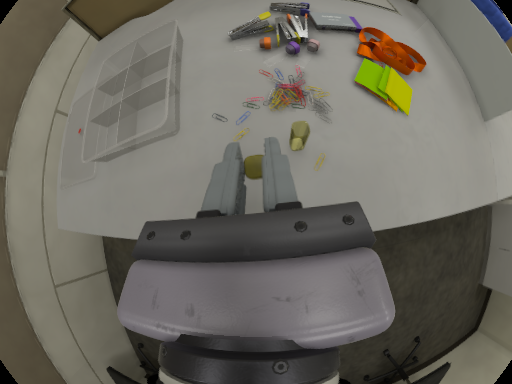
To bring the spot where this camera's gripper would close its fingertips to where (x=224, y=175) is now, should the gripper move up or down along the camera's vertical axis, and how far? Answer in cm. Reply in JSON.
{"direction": "down", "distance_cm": 2.1}

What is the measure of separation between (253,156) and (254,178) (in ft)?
0.061

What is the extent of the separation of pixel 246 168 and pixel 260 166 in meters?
0.012

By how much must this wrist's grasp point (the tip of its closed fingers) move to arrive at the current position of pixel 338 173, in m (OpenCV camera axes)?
(0.111, 0.007, 0.077)

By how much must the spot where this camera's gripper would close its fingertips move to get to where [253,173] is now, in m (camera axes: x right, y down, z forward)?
(-0.001, 0.016, 0.002)

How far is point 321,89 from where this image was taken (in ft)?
0.774

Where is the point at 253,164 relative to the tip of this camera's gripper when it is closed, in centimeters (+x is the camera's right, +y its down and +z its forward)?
(-0.1, 0.8, 0.2)

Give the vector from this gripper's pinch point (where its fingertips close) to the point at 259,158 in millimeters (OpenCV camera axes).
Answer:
(4, 3, 2)

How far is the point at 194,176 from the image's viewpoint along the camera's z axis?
25.2 cm

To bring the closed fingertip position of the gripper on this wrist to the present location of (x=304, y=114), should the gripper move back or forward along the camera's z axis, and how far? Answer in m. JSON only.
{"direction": "forward", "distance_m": 0.087}

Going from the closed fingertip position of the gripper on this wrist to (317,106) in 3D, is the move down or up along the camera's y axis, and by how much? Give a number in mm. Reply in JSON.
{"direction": "up", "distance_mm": 92}

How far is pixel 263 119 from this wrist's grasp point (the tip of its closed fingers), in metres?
0.118

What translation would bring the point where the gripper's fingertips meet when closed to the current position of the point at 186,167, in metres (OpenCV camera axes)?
(-0.100, -0.005, 0.104)

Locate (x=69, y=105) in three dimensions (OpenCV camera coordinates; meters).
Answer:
(-1.399, -0.649, 0.756)

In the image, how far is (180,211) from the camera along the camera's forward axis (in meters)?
0.251

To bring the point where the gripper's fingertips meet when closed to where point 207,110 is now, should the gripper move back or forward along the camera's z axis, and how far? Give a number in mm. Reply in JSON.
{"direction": "forward", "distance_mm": 106}

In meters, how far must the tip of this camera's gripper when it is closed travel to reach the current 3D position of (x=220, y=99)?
0.161

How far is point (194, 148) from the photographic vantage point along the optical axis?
0.834ft

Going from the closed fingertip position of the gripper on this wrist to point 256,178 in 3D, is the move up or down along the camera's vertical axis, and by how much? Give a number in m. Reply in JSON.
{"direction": "down", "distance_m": 0.020}

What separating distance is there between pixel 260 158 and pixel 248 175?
0.057 ft
